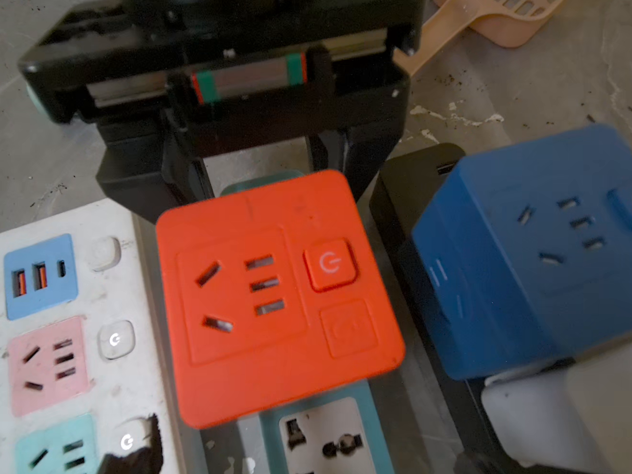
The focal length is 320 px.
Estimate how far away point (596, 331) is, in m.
0.08
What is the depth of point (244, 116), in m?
0.09
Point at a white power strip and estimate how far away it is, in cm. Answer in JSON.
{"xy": [123, 390], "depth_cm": 14.1}
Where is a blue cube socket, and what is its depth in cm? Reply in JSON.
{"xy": [562, 254], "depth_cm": 8.8}
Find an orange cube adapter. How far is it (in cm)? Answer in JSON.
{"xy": [279, 314], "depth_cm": 8.6}
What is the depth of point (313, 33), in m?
0.08
